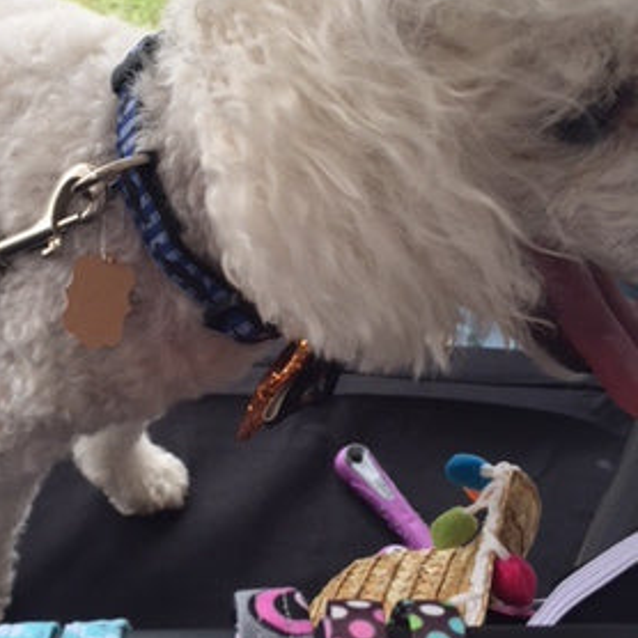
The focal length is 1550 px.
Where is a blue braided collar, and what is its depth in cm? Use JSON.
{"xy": [166, 223], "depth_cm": 55.0}
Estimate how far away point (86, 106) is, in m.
0.598
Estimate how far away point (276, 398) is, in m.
0.590
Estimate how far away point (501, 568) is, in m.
0.592
